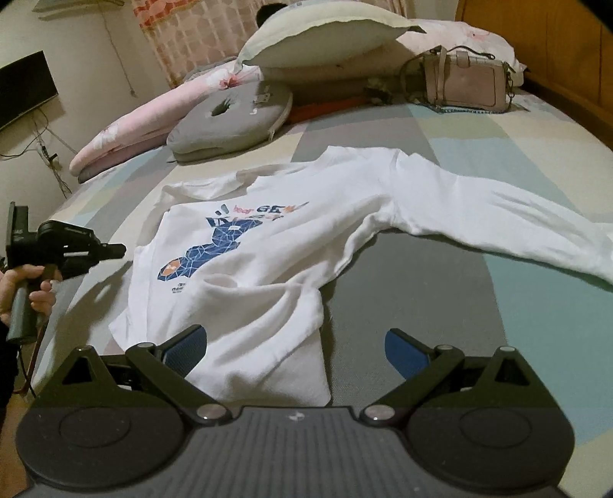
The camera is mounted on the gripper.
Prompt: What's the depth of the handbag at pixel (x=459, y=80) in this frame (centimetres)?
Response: Roughly 47.3 cm

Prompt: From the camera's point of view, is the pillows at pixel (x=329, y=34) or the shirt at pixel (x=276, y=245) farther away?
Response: The pillows

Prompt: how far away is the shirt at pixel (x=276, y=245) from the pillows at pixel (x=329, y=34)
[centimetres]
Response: Roughly 54.4 cm

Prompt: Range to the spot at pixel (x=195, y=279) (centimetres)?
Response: Roughly 20.3 cm

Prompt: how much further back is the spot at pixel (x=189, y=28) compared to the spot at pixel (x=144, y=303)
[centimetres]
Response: Roughly 146.4 cm

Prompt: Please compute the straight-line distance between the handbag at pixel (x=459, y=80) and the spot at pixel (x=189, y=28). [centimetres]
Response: Roughly 245.4 cm

